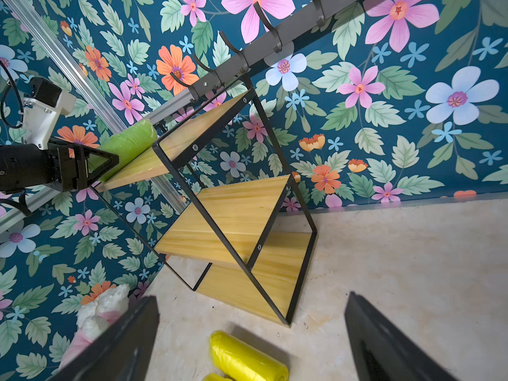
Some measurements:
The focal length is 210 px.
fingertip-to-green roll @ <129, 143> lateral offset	0.202 metres left
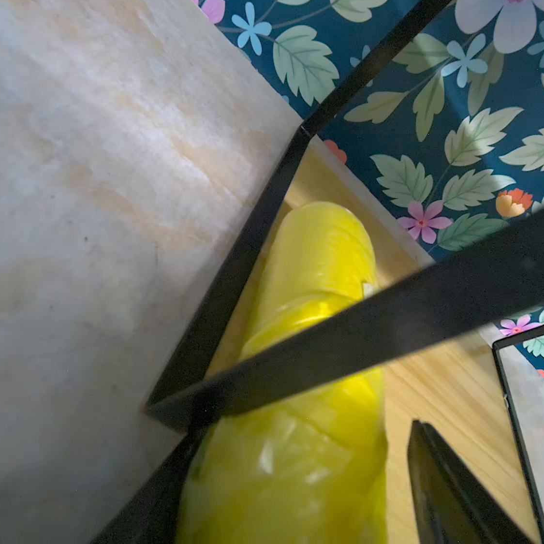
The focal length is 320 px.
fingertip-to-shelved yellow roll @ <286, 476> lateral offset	0.007 metres left
